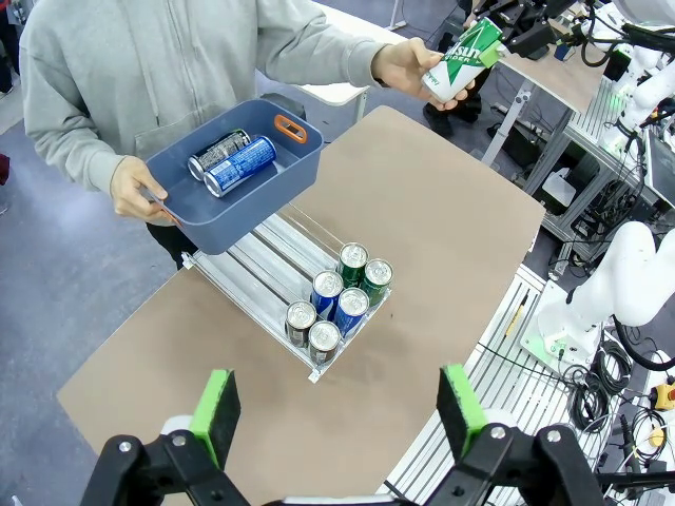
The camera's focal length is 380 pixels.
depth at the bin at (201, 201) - 24.9 inches
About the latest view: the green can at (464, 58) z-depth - 16.8 inches
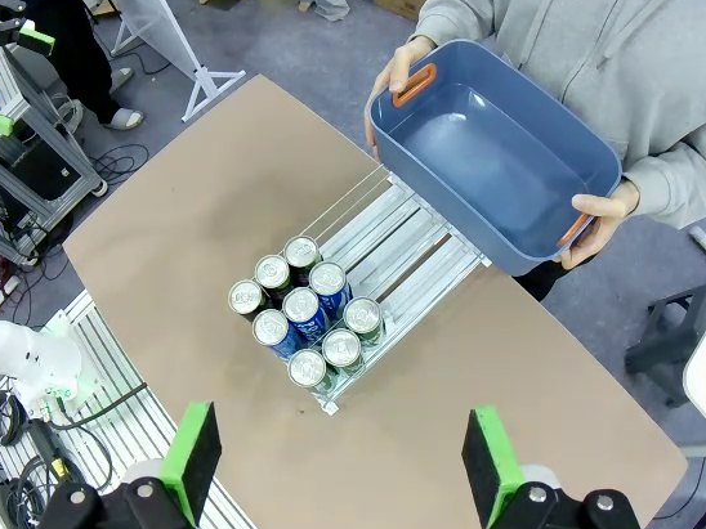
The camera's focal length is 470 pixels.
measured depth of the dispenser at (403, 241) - 31.6 inches
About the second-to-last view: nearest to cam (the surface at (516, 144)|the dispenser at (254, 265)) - the dispenser at (254, 265)
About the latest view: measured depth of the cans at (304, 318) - 24.7 inches
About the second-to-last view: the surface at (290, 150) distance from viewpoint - 27.6 inches
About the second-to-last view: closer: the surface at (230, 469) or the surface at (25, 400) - the surface at (230, 469)
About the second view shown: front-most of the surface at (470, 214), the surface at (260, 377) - the surface at (470, 214)
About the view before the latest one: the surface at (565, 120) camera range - 62.6 inches
